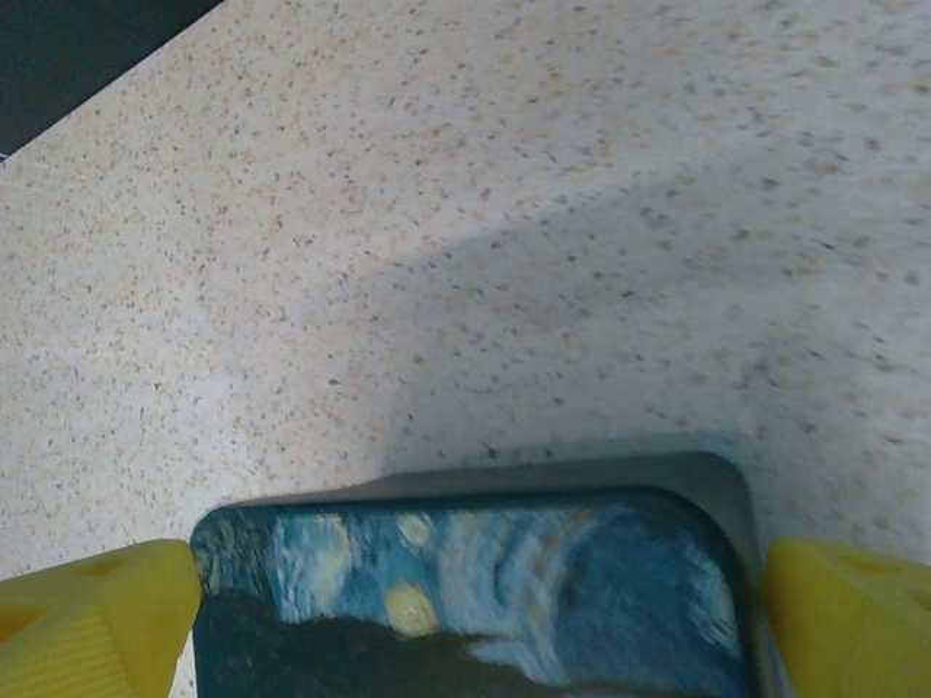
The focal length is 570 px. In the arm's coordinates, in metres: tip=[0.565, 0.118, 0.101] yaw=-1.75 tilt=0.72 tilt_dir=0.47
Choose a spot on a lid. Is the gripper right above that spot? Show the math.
Lid: pixel (480, 589)
Going straight down, the gripper lands at: (500, 553)
Offset right in the picture ≈ -0.004 m
Offset up in the picture ≈ -0.007 m
Picture right, in the arm's axes = (cos(yaw), sin(yaw)) = (cos(-1.75), sin(-1.75)) = (-0.178, -0.984)
Picture up, in the arm's axes = (-sin(yaw), cos(yaw)) = (0.984, -0.178)
Move = offset right × picture right + offset up × picture up = -0.004 × (-0.178, -0.984) + (-0.007) × (0.984, -0.178) = (-0.006, 0.005) m
New position = tip + move = (0.565, 0.118) + (-0.006, 0.005) = (0.559, 0.123) m
Length of the move = √((-0.006)² + 0.005²) = 0.008 m
Lined up (within 0.02 m)? 0.008 < 0.02, so yes
